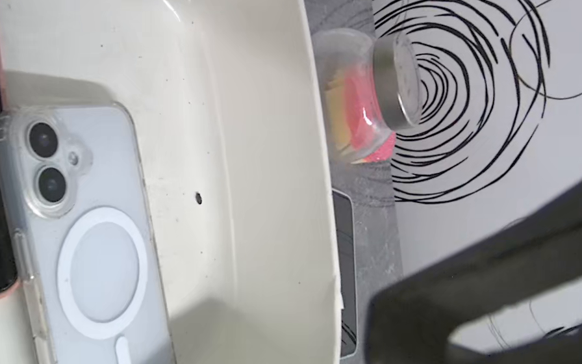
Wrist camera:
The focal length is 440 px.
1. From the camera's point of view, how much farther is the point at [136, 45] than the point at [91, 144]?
4.7 centimetres.
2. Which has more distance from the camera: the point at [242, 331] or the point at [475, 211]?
The point at [475, 211].
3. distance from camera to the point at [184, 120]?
26.8 centimetres.
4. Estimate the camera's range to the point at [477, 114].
64.0 centimetres.
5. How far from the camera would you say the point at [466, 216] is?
65.4 centimetres.
